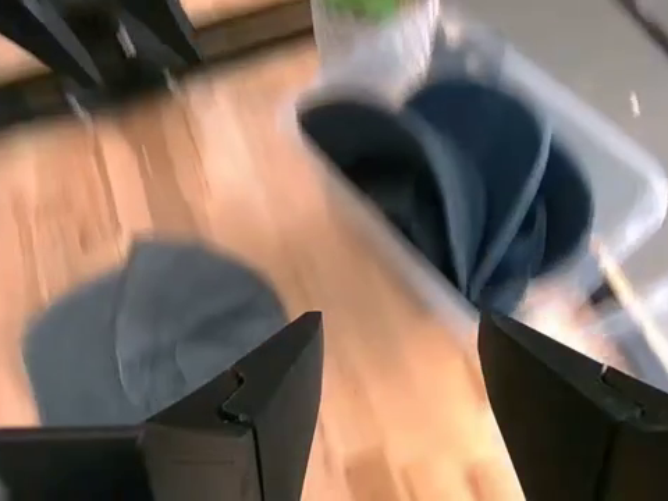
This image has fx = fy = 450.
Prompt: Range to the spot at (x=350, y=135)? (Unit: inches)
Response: 13.0 inches.

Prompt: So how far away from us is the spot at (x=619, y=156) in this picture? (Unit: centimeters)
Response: 30.5 centimeters.

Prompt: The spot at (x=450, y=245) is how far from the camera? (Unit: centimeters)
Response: 28.3 centimeters.

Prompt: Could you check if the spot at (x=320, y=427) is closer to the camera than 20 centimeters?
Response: No.

